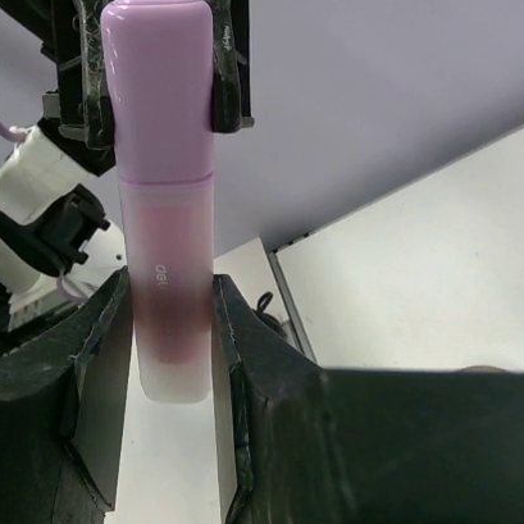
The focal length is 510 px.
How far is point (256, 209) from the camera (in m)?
0.844
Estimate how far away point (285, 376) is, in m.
0.076
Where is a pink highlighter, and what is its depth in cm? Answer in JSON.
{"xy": [156, 33], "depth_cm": 10.7}
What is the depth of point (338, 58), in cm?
70.9
